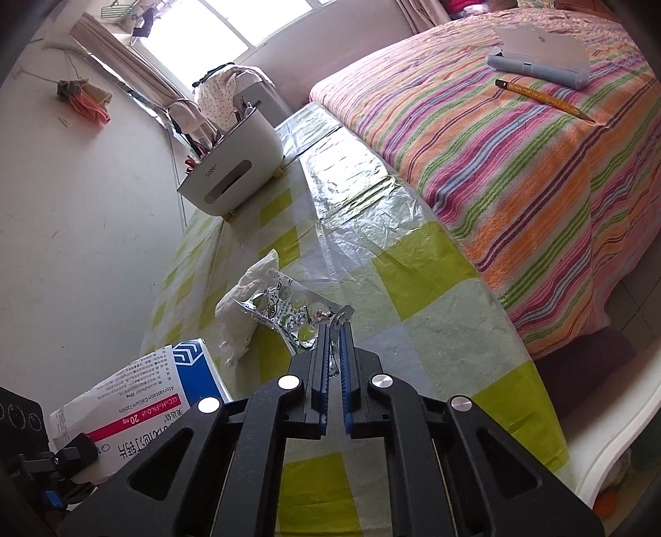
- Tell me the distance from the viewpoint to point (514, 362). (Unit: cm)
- 8.7 cm
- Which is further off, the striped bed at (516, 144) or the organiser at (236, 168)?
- The organiser
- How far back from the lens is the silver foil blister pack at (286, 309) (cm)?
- 14.8 cm
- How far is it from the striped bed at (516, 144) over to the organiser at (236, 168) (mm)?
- 383 mm
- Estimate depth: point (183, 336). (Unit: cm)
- 29.6 cm
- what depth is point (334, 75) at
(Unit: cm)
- 96.3 cm
